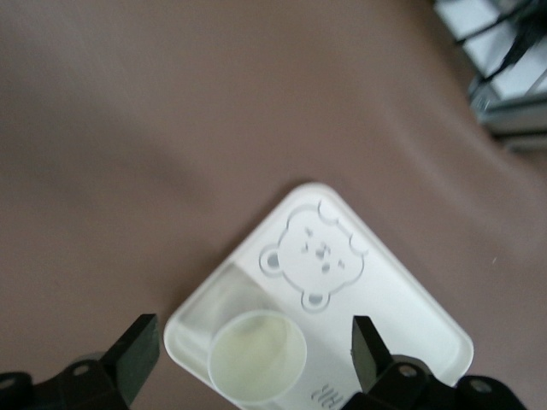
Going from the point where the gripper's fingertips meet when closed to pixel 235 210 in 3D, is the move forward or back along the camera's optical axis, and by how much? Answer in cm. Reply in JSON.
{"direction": "forward", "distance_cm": 15.0}

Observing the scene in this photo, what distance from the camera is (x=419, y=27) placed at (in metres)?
0.328

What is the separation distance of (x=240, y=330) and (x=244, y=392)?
0.051 metres

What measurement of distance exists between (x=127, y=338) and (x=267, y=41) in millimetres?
269

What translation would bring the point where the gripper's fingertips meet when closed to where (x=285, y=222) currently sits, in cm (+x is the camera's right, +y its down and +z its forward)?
(2.0, -4.9, 15.6)

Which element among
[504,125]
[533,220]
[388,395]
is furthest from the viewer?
[533,220]

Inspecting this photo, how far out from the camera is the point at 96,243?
0.291m

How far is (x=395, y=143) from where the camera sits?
340 millimetres

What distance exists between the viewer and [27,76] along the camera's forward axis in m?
0.262

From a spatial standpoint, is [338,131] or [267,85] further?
[338,131]

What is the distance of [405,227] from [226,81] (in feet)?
0.774

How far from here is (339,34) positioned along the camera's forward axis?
31.2 cm

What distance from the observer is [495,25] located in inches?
13.31

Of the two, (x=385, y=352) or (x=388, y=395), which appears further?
(x=385, y=352)

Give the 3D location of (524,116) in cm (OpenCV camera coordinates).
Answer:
(23.7, -8.8, 31.4)

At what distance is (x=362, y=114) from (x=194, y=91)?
0.162 metres

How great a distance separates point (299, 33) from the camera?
30.3cm

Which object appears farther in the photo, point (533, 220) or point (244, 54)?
point (533, 220)

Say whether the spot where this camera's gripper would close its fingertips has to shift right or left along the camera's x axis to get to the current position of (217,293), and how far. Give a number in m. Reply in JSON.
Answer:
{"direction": "left", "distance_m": 0.045}

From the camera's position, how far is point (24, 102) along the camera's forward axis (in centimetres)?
26.4

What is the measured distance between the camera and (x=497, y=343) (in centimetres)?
41.0

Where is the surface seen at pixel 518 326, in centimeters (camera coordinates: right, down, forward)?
(30.5, 14.9, 41.3)

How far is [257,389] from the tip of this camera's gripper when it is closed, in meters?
0.120

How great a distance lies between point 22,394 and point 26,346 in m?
0.251

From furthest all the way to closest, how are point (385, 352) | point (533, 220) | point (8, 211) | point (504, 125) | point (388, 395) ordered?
point (533, 220) > point (504, 125) > point (8, 211) > point (385, 352) > point (388, 395)

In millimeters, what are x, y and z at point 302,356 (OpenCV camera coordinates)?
(21, 119, 265)

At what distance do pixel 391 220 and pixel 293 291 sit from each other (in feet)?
0.418
